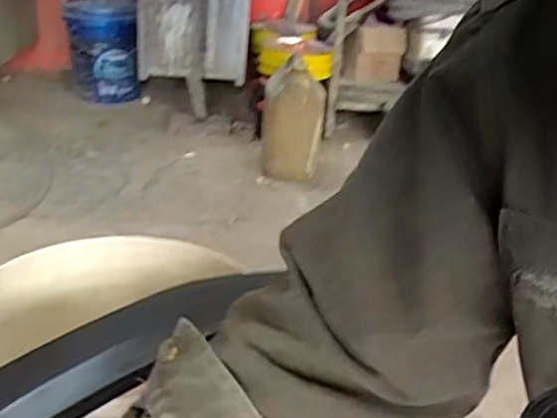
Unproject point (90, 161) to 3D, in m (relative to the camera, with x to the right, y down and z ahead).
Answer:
(-0.549, -0.137, 1.779)

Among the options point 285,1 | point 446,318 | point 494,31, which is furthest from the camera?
point 285,1

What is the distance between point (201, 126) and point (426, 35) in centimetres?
79.3

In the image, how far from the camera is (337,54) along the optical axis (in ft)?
6.512

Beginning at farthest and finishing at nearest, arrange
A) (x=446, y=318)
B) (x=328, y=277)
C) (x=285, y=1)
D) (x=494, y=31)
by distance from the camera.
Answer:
(x=285, y=1) → (x=328, y=277) → (x=446, y=318) → (x=494, y=31)

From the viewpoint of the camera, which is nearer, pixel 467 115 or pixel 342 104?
pixel 467 115

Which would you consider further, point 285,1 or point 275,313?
point 285,1

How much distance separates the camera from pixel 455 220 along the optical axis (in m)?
0.285

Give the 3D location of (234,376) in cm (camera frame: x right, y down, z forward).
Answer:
(-2.5, 9.7, 35.0)

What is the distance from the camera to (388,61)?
7.312 feet

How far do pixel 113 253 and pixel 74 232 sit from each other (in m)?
0.895

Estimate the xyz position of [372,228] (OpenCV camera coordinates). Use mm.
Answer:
(50, 10, 327)

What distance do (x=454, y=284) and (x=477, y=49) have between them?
11.0 centimetres

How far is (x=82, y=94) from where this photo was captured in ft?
7.106

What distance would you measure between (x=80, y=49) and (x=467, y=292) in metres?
2.014

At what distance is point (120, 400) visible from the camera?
0.484 meters

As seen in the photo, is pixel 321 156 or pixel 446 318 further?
pixel 321 156

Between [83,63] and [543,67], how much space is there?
2.118 metres

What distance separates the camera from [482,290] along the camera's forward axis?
30.3cm

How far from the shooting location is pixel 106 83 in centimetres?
220.8

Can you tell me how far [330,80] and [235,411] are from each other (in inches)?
67.53

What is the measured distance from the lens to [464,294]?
0.980ft

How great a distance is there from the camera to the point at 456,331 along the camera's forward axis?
12.00 inches
